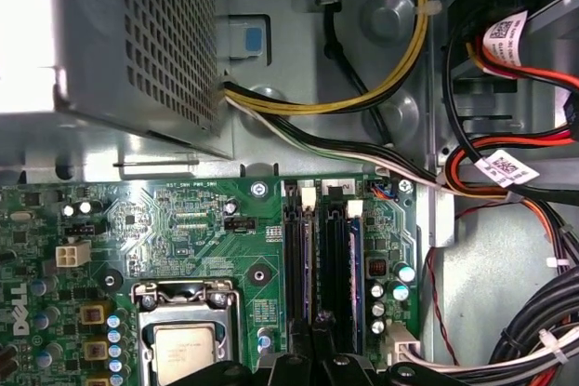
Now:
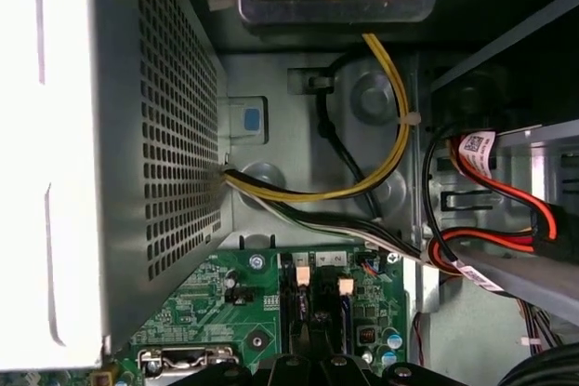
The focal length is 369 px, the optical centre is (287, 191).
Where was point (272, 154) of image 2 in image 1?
[275, 78]
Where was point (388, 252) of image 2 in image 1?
[400, 177]
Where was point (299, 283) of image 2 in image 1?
[305, 205]
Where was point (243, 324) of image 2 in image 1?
[244, 256]
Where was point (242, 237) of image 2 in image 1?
[243, 166]
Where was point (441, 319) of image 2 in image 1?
[456, 258]
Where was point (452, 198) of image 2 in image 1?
[468, 123]
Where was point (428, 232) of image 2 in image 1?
[443, 160]
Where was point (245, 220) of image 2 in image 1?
[246, 149]
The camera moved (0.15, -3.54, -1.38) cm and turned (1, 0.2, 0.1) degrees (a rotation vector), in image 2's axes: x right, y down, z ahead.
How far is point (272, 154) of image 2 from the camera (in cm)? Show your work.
Match in image 1: (275, 78)
Lens distortion: small
With the camera's turn undone = (275, 78) rotated by (-1, -0.2, -0.1) degrees = (274, 85)
Parallax in y = 85 - 154 = -69 px
Pixels from centre = 85 - 191 = -106 px
Depth = (focal length * move down - pixels from centre * move ahead) / parallax = (369 * (-3.54) - (-106) * (-1.38)) / (-69) = (-1306.26 - 146.28) / (-69) = -1452.54 / (-69) = 21.1 cm
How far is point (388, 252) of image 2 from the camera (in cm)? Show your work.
Match in image 1: (400, 177)
Lens distortion: small
With the camera's turn undone = (400, 177) rotated by (-1, -0.2, -0.1) degrees = (399, 183)
Parallax in y = 183 - 252 = -69 px
Pixels from centre = 183 - 191 = -8 px
Depth = (focal length * move down - pixels from centre * move ahead) / parallax = (369 * (-3.54) - (-8) * (-1.38)) / (-69) = (-1306.26 - 11.04) / (-69) = -1317.3 / (-69) = 19.1 cm
